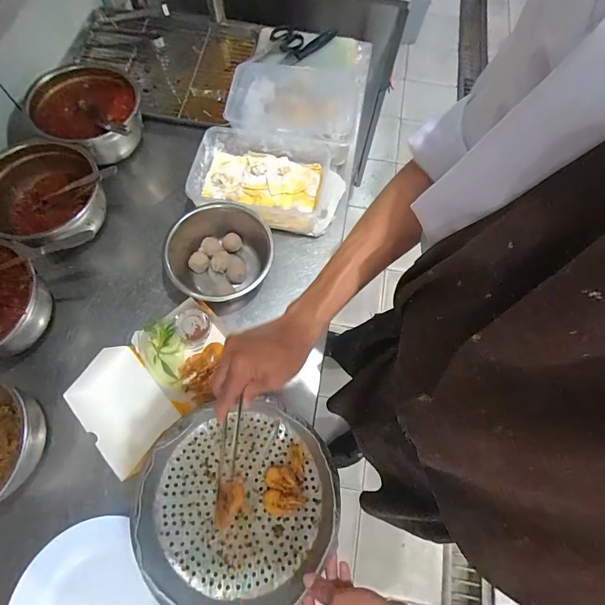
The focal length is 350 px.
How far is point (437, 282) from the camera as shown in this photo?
0.28 metres

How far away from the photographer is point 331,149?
678mm

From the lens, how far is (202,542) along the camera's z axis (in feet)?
1.52

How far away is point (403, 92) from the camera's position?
207.8 centimetres

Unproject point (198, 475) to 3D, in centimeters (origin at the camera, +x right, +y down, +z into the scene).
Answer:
(-14.3, 23.8, 49.0)

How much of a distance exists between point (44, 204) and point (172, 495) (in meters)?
0.55

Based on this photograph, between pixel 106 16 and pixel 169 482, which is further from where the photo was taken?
pixel 106 16

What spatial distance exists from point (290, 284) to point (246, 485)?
12.99 inches

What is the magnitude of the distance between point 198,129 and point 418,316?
66.8 centimetres

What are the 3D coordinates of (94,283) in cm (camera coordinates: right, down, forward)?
(-37.5, -3.4, 64.0)

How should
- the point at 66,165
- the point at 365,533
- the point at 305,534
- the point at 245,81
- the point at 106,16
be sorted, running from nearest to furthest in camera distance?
the point at 305,534, the point at 66,165, the point at 245,81, the point at 106,16, the point at 365,533

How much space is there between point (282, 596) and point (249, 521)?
91mm

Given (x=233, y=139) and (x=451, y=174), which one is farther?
(x=233, y=139)

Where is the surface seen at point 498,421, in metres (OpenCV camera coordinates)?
(0.126, 0.076, 0.227)

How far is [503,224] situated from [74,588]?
2.117ft

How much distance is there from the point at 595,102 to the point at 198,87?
0.80m

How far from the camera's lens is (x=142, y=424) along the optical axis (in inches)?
20.63

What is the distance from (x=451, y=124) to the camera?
35.5 centimetres

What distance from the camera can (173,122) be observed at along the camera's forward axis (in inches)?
29.86

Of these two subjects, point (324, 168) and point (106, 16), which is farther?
point (106, 16)

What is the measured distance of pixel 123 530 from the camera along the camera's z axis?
48.7cm

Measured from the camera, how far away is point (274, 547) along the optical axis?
0.46 metres

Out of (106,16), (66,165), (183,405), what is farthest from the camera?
(106,16)
